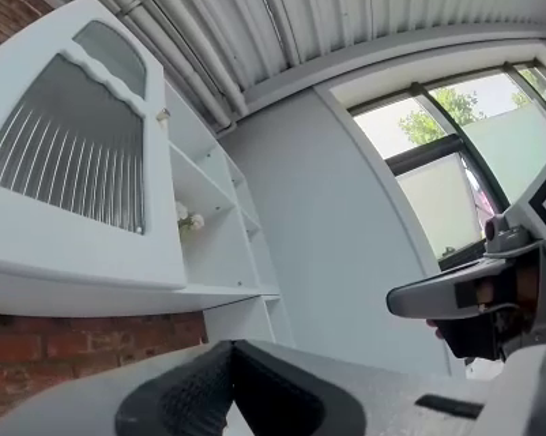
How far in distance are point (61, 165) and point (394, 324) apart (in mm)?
1352

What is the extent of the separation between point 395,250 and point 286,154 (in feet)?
3.088

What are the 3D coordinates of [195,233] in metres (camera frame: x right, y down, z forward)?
(-0.285, 0.056, 0.720)

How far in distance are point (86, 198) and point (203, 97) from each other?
52.38 inches

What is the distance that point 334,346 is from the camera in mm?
1002

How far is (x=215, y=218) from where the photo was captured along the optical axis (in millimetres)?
720

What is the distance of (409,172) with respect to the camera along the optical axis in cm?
156.5

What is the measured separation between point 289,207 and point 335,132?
25.95 inches

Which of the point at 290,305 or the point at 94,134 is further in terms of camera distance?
the point at 290,305

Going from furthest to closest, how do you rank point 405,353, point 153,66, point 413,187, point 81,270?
point 413,187 → point 405,353 → point 153,66 → point 81,270

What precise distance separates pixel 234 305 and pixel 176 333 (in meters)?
0.224

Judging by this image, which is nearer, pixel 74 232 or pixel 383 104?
pixel 74 232

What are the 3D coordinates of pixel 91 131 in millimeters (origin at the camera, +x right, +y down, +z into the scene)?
(-211, -114, 182)

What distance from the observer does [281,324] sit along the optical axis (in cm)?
82.1

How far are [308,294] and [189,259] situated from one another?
28.77 inches

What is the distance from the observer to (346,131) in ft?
4.736

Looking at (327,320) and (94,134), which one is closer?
(94,134)

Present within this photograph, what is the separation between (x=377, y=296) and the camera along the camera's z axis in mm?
1049

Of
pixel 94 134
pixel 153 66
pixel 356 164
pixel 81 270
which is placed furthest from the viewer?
pixel 356 164

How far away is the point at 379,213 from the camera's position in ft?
3.954

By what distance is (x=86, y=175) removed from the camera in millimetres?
157

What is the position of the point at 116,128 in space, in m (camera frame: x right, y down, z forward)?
(-0.213, -0.135, 0.229)

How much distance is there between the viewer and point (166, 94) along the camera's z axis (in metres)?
0.567
